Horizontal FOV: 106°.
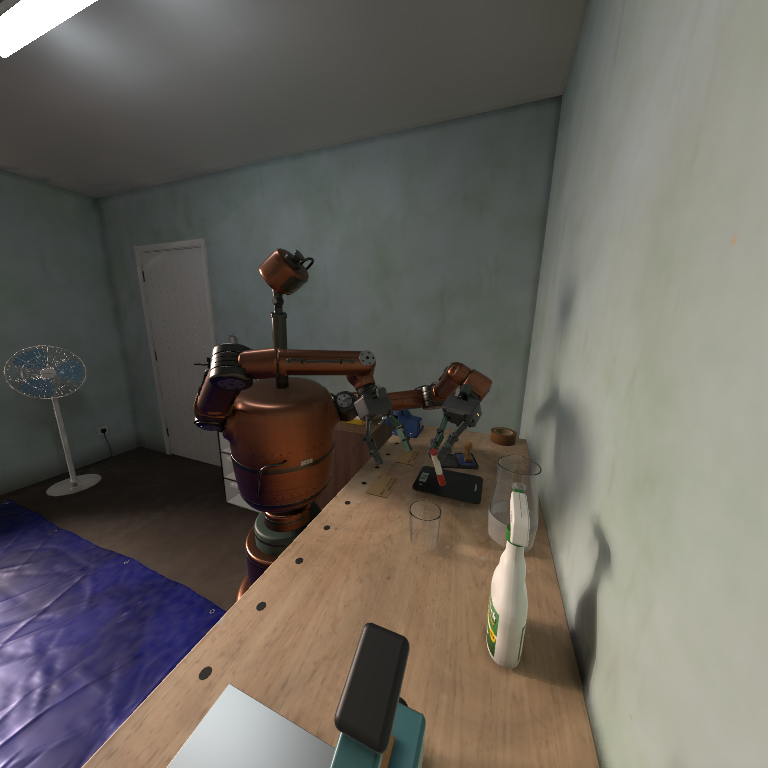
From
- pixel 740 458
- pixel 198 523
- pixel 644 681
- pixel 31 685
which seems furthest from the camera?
pixel 198 523

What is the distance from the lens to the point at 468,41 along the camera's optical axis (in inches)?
44.33

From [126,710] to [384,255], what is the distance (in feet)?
7.791

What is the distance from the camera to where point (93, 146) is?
187.5cm

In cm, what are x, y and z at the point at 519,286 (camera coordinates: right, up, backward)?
(75.0, 54.0, -160.3)

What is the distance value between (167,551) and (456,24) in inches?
116.82

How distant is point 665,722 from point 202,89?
2.349m

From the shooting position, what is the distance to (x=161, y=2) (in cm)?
100.5

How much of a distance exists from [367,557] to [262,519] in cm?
81.9

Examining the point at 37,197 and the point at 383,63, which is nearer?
the point at 383,63

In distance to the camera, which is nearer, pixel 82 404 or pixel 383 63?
pixel 383 63

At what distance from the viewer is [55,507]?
2.207 meters

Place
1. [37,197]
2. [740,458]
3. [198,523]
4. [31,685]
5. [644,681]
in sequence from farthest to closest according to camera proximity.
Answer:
1. [37,197]
2. [198,523]
3. [31,685]
4. [644,681]
5. [740,458]

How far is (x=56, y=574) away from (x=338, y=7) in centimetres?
299.6

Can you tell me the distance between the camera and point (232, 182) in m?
2.141

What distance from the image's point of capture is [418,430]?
143.7cm

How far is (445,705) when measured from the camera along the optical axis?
0.432 metres

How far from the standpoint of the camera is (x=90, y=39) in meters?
1.145

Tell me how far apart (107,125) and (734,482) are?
2824mm

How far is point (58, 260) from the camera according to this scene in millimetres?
2517

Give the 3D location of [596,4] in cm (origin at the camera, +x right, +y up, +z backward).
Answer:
(63.1, 112.7, -86.0)

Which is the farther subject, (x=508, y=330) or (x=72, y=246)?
(x=72, y=246)

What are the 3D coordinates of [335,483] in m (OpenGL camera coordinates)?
(-0.303, -0.622, -1.810)
